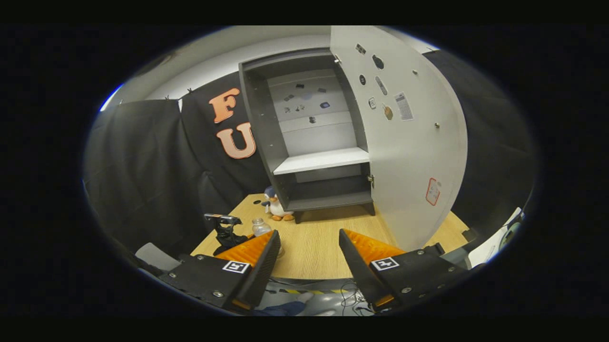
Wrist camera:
The point at (322,215) farther than the bottle seen at (260,226) by? Answer: 18.2 centimeters
How far from the bottle seen at (260,226) is the point at (329,109)? Answer: 72.5 centimeters
What's the z-distance of the point at (335,163) from the camera? Answer: 52.6 centimeters
